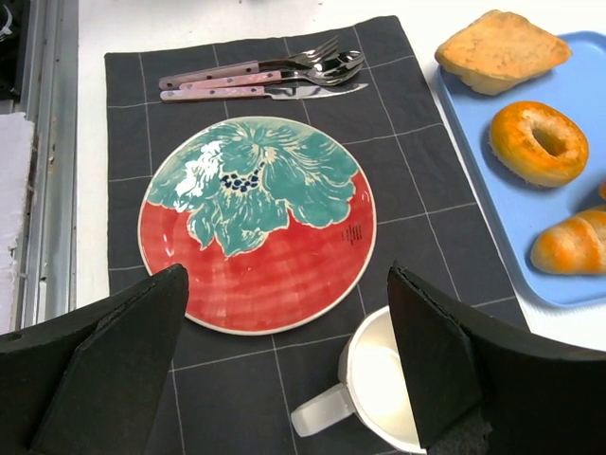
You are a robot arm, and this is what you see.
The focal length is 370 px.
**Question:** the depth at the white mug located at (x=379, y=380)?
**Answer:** about 11.8 inches

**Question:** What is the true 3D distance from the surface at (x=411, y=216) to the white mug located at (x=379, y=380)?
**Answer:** about 6.3 inches

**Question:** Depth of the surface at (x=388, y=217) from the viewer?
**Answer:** about 14.5 inches

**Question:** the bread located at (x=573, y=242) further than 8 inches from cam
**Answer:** yes

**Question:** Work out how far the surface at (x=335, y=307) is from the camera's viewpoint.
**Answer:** about 13.1 inches

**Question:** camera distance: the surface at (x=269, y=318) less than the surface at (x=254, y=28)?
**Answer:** yes

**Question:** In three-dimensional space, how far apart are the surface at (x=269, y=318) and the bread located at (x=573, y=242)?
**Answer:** about 10.9 inches

